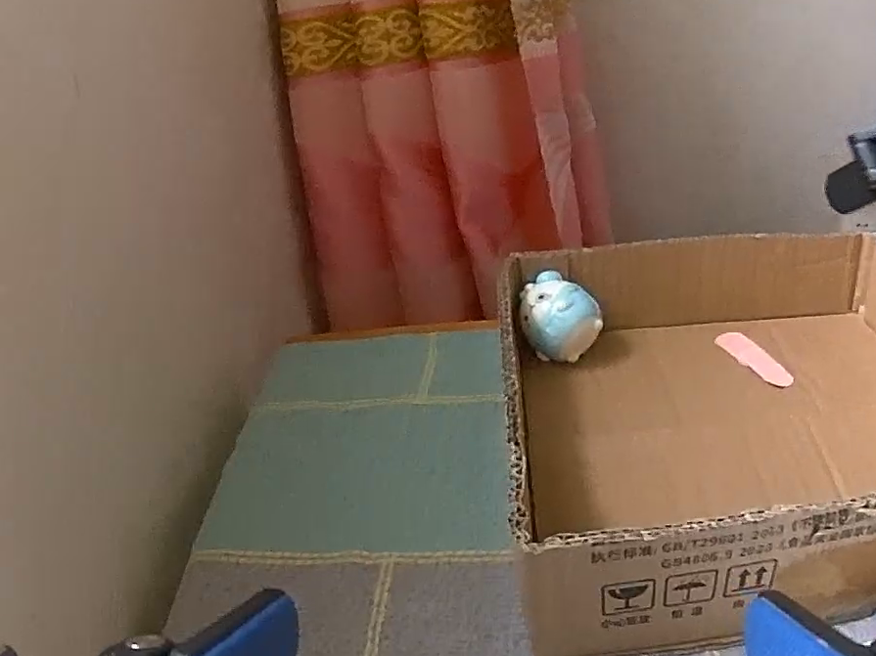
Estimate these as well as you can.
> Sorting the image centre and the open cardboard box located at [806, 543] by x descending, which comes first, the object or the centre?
the object
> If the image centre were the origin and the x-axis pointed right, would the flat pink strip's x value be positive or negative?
positive
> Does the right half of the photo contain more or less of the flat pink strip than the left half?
more
